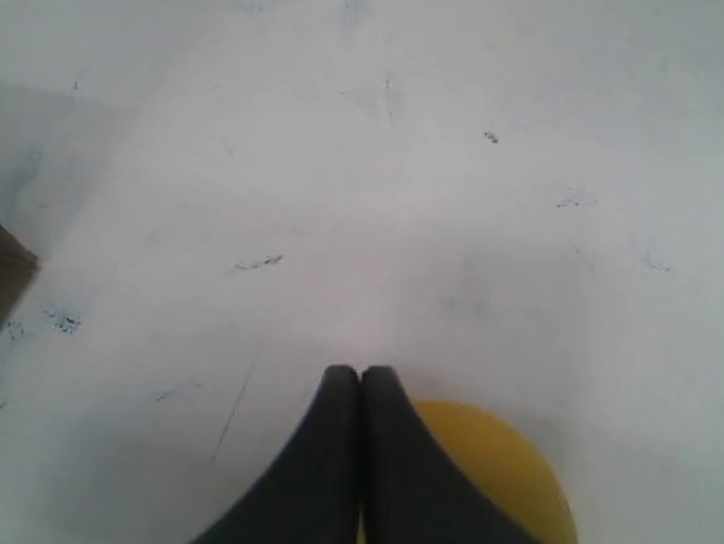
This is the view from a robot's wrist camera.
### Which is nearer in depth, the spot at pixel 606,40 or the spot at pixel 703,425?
The spot at pixel 703,425 is nearer.

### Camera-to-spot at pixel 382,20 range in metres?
The camera is 0.307m from the spot at pixel 382,20.

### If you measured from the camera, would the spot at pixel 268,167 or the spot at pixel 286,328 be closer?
The spot at pixel 286,328 is nearer the lens.

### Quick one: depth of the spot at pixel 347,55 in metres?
0.294m.

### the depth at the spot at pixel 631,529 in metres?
I'd estimate 0.169m.

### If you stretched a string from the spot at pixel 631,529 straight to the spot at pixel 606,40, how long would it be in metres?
It comes to 0.210m.

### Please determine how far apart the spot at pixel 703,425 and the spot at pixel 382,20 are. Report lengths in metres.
Looks like 0.225m.

